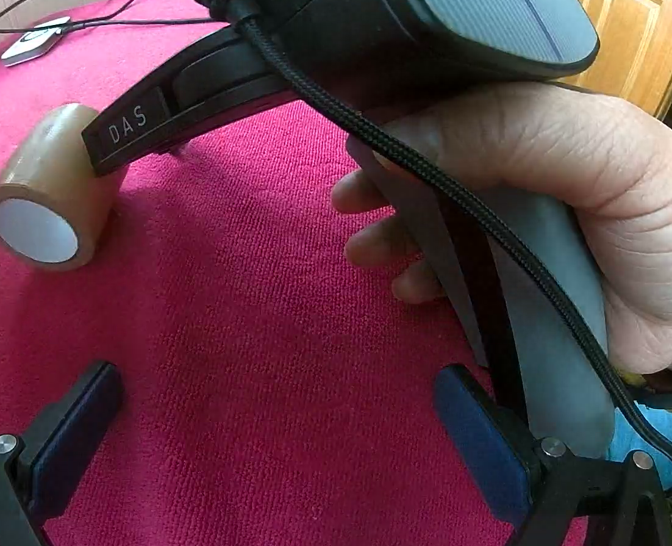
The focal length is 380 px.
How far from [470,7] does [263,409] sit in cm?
11.0

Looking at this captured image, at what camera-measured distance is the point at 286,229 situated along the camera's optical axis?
0.15 metres

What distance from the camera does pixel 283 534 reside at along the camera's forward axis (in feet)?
0.28

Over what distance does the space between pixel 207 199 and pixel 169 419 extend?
9.1cm

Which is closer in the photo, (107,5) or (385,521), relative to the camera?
(385,521)

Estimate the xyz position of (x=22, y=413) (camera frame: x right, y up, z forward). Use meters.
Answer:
(-0.103, -0.050, 0.088)

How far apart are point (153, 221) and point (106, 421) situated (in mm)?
85

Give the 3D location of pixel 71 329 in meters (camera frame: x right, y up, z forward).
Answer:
(-0.093, -0.021, 0.109)

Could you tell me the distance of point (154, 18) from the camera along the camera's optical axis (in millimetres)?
282

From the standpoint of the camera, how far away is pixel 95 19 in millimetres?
278

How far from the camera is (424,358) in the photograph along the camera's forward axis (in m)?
0.12

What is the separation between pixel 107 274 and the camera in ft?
0.41

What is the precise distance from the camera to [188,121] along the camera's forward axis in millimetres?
78

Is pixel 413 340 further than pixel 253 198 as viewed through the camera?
No

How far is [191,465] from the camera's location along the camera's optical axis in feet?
0.30

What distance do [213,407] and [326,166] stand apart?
116 mm

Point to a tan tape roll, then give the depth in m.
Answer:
(51,195), 0.092 m

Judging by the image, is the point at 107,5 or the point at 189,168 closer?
the point at 189,168
